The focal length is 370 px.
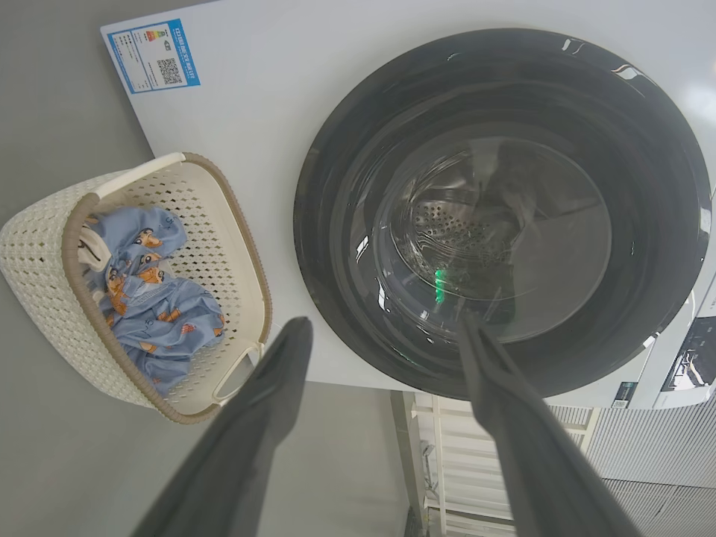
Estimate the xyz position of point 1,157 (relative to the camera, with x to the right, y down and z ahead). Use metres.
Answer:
(-0.335, -0.105, 0.365)

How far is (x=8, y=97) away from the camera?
0.367 m

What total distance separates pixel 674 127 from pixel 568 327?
265mm

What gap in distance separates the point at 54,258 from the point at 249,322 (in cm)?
28.0

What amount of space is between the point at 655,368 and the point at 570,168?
1.099 ft

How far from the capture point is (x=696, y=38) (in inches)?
11.12

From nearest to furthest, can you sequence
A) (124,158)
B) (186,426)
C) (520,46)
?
(520,46), (124,158), (186,426)

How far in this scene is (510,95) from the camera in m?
0.338

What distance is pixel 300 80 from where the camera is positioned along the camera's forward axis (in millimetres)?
403

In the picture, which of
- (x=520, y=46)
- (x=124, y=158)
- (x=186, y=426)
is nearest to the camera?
(x=520, y=46)

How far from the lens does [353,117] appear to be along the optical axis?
0.378 m

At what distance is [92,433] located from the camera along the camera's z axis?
0.461 meters

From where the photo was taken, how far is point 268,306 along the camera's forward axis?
57.4cm

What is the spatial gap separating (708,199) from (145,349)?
62.6 cm

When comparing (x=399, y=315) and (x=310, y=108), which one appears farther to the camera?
(x=399, y=315)

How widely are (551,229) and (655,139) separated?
0.161 meters

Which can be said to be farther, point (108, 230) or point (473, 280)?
point (473, 280)

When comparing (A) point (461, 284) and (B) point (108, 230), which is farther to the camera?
(A) point (461, 284)

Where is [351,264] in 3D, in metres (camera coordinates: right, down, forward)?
(-0.009, -0.004, 0.493)

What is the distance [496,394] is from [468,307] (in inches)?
19.04

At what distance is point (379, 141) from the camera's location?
389 mm

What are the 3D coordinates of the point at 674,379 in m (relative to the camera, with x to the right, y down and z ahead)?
(0.461, 0.163, 0.504)

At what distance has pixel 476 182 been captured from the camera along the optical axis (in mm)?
469
